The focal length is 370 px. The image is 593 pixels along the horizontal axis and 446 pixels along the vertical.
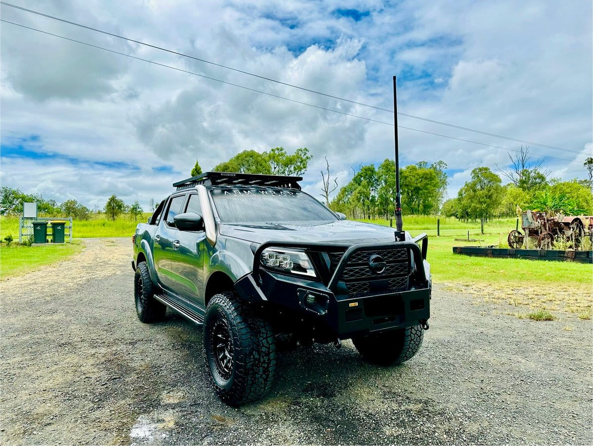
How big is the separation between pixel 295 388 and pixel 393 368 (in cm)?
104

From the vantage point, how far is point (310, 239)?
280 centimetres

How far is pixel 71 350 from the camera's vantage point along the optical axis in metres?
4.12

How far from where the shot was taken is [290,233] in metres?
2.98

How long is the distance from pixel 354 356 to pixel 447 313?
2.46 meters

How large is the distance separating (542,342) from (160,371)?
430 cm

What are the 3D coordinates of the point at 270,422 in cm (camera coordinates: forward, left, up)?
(267, 19, -145)

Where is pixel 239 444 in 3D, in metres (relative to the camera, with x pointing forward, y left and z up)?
(2.41, 0.37, -1.46)

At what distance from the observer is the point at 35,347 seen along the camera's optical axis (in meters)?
4.22

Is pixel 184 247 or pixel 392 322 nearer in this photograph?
pixel 392 322

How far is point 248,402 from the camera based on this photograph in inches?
110

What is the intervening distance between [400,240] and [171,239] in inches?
109

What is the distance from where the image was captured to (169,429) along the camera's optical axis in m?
2.57

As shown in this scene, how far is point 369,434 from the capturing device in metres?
2.51

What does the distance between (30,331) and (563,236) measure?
15.4m

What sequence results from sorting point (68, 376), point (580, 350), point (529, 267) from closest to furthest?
point (68, 376), point (580, 350), point (529, 267)

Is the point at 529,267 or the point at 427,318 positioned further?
the point at 529,267

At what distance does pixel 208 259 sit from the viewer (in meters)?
3.46

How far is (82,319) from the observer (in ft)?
17.9

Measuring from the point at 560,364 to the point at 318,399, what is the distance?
2.55 metres

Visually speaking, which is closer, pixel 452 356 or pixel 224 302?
pixel 224 302

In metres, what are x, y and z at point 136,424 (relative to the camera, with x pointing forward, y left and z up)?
(2.63, 1.15, -1.45)

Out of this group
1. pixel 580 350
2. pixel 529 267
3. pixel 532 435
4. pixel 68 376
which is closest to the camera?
pixel 532 435
